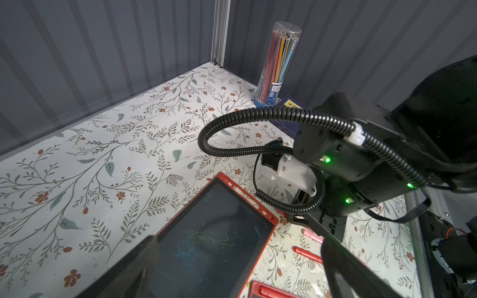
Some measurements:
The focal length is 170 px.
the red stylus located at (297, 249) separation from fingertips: 0.239 m.
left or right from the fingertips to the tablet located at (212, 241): Left.
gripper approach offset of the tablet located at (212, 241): 0.112 m.
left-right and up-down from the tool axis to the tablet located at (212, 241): Left by 0.040 m; down by 0.154 m.
